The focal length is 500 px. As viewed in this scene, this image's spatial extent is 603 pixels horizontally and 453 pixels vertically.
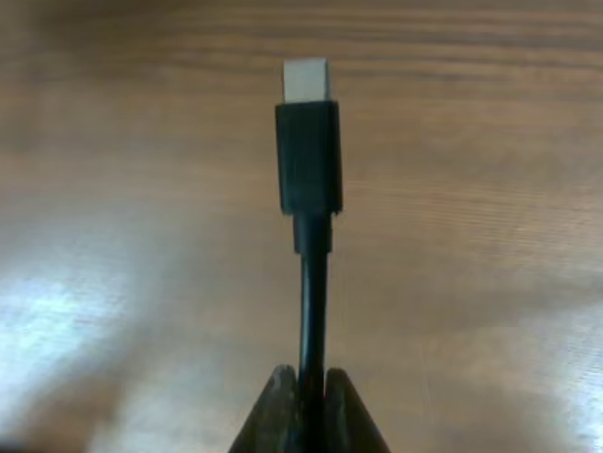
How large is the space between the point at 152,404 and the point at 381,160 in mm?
248

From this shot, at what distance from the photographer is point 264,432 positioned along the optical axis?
2.69 inches

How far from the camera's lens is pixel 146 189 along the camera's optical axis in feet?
1.136

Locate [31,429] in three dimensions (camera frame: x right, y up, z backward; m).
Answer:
(-0.223, -0.167, -0.422)

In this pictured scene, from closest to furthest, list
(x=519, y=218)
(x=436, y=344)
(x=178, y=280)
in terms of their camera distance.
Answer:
(x=519, y=218) < (x=436, y=344) < (x=178, y=280)

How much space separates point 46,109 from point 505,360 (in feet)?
1.154

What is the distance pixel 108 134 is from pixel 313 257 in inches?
11.74

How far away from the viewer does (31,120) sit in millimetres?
367

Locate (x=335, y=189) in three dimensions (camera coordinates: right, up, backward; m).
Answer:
(0.006, 0.007, -0.090)

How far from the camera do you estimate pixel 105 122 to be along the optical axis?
0.347 metres

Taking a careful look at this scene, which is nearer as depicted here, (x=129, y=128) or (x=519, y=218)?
(x=519, y=218)

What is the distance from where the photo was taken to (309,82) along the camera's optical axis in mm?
84

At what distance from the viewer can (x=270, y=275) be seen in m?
0.327

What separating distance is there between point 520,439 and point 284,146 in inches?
11.20

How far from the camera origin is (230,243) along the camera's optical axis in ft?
1.091

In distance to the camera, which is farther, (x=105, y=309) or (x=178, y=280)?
(x=105, y=309)

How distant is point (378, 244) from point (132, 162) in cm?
17.8

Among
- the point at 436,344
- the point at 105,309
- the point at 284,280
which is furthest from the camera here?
the point at 105,309

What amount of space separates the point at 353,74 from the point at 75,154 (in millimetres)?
209

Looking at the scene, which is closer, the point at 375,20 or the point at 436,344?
the point at 375,20

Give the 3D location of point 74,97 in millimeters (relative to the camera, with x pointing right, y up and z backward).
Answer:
(-160, 91, -352)

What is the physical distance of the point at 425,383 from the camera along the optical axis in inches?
12.10

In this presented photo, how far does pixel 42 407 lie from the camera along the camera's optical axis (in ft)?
1.358
